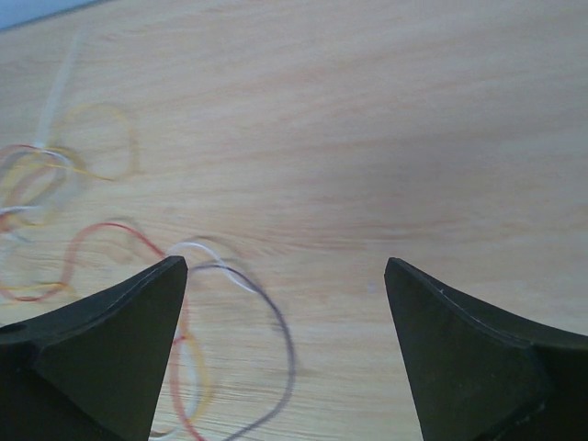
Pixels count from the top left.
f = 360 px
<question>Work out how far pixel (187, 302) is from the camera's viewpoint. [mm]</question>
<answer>296 millimetres</answer>
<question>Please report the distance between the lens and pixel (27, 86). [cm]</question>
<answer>46.3 centimetres</answer>
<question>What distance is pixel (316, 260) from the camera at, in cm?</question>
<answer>28.0 centimetres</answer>
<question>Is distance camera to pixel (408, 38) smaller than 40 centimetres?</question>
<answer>Yep</answer>
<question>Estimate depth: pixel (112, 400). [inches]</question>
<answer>3.6 inches</answer>
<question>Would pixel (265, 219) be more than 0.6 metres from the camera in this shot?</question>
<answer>Nope</answer>
